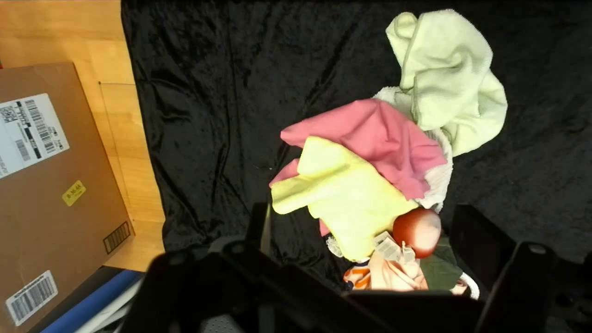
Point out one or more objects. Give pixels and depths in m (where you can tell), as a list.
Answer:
- pink cloth [369,134]: 0.474 m
- dark green cloth [439,265]
- white cloth [437,180]: 0.494 m
- pale green cloth [453,74]: 0.444 m
- yellow cloth [347,199]: 0.497 m

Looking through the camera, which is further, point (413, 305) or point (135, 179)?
point (135, 179)

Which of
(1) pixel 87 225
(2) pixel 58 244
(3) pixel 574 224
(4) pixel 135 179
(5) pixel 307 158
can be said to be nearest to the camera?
(5) pixel 307 158

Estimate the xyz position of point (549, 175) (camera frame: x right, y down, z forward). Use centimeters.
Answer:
(40.1, 1.0, 54.1)

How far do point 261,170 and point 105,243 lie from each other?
36.4 centimetres

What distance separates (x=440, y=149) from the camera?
0.47 metres

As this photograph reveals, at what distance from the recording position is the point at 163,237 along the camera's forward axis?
0.76m

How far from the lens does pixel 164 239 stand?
2.501ft

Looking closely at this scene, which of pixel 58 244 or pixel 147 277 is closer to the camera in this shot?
pixel 147 277

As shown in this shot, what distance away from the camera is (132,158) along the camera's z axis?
0.70m

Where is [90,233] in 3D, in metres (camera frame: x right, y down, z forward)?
(-0.407, 0.128, 0.668)

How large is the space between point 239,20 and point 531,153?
51.0cm

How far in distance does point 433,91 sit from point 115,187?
0.66 meters

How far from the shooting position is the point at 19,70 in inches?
21.38

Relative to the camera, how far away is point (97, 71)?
64.0 cm

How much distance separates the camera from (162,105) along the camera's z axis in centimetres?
63.5

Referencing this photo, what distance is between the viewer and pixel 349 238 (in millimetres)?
551

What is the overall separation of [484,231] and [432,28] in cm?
40.8
